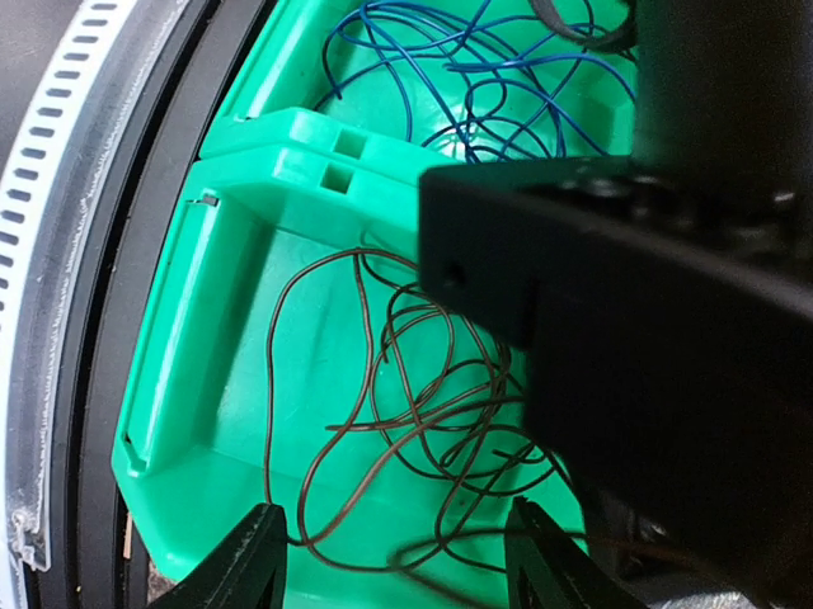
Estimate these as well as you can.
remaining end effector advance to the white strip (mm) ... 119
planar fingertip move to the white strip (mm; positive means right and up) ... -169, +109
